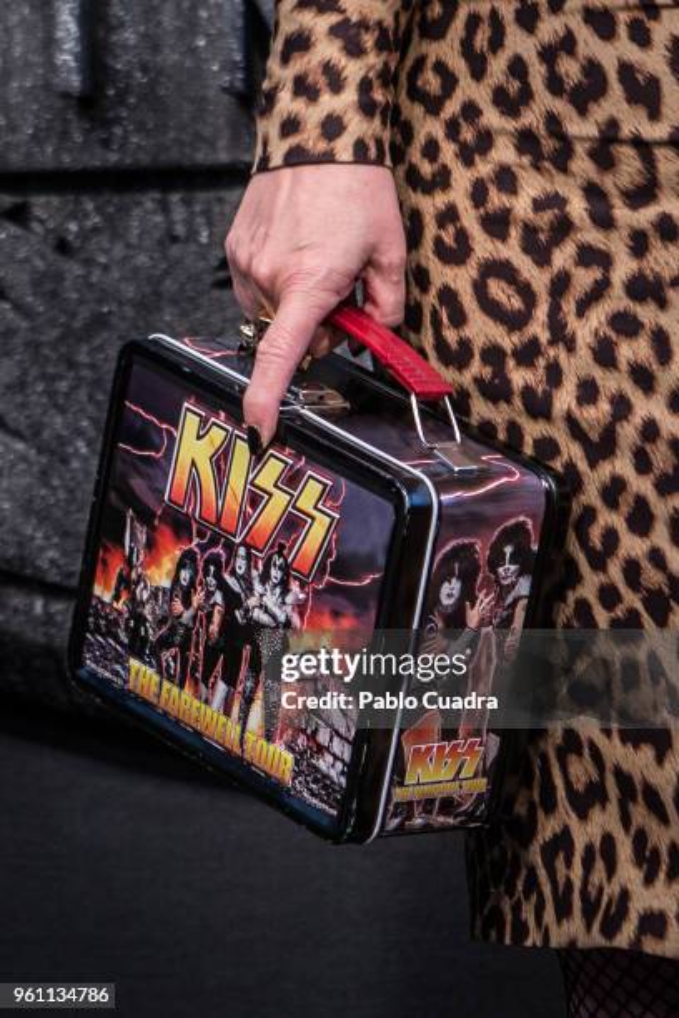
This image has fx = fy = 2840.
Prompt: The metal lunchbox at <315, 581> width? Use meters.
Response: roughly 0.206 meters

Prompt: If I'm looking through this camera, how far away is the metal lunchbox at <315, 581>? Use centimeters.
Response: Somewhere near 127.2 centimeters.

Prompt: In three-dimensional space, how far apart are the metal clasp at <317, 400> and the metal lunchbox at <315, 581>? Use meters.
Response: roughly 0.095 meters

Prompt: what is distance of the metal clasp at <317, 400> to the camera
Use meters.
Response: About 1.319 meters.

